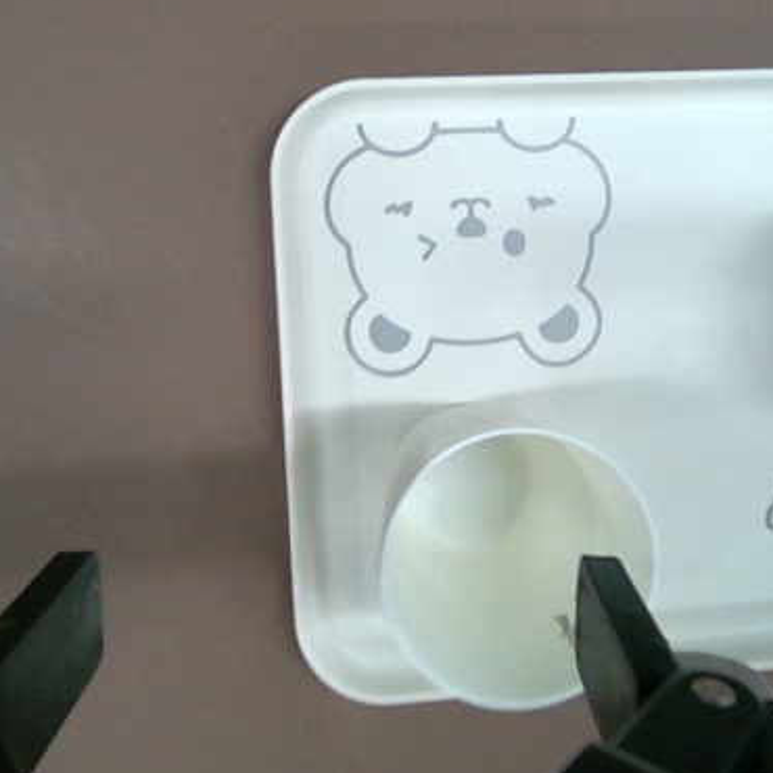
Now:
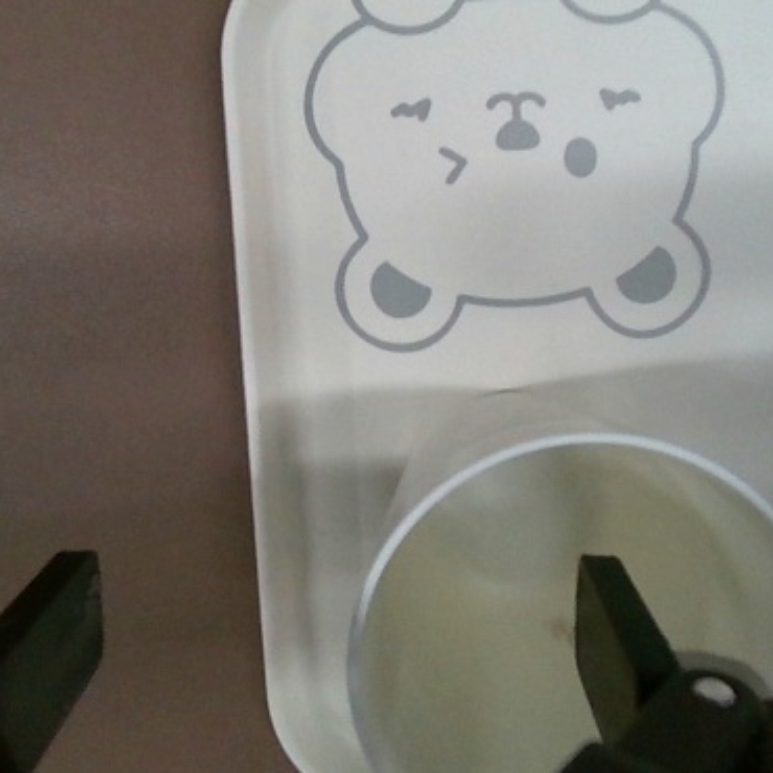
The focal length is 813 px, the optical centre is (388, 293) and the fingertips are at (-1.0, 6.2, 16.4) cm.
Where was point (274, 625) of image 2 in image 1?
[300, 575]
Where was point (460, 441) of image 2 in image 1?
[432, 439]
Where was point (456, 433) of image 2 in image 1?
[428, 434]
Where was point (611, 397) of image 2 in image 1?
[533, 408]
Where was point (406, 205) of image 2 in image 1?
[394, 274]
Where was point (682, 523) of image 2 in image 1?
[579, 492]
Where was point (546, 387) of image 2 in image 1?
[490, 401]
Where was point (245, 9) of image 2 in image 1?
[289, 138]
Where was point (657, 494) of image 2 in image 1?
[562, 474]
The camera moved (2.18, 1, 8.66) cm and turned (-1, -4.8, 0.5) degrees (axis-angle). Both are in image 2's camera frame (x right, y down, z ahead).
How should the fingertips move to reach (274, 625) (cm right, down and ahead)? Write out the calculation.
In image 1: (300, 575)
Lens distortion: small
With the camera's turn undone = (300, 575) rotated by (1, 4.8, -0.5) degrees = (371, 558)
Shift in x = 371 − 274 = 97 px
Pixels from centre = 371 − 388 = -17 px
Depth = (focal length × move right − pixels from centre × move ahead) / shift = (813 × 2.18 − (-17) × 8.66) / 97 = (1772.34 − (-147.22)) / 97 = 1919.56 / 97 = 19.8 cm
Right of the camera = (x − centre x) × depth / focal length = (274 − 388) × 19.8 / 813 = -2.8 cm
Down from the camera = (y − centre y) × depth / focal length = (625 − 293) × 19.8 / 813 = 8.1 cm
Offset = (right, down, depth) − fingertips = (-2.8, 8.1, 19.8) − (-1.0, 6.2, 16.4) = (-1.8, 1.9, 3.4) cm
If I closed now, would that point be between the fingertips? no
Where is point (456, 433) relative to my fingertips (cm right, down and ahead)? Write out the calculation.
In image 1: (428, 434)
Lens distortion: small
With the camera's turn undone = (428, 434) rotated by (1, 4.8, -0.5) degrees = (498, 420)
Shift in x = 498 − 456 = 42 px
Pixels from centre = 498 − 388 = 110 px
Depth = (focal length × move right − pixels from centre × move ahead) / shift = (813 × 2.18 − 110 × 8.66) / 42 = (1772.34 − 952.6) / 42 = 819.74 / 42 = 19.5 cm
Right of the camera = (x − centre x) × depth / focal length = (456 − 388) × 19.5 / 813 = 1.6 cm
Down from the camera = (y − centre y) × depth / focal length = (433 − 293) × 19.5 / 813 = 3.4 cm
Offset = (right, down, depth) − fingertips = (1.6, 3.4, 19.5) − (-1.0, 6.2, 16.4) = (2.6, -2.8, 3.1) cm
If I closed now, would that point be between the fingertips? no
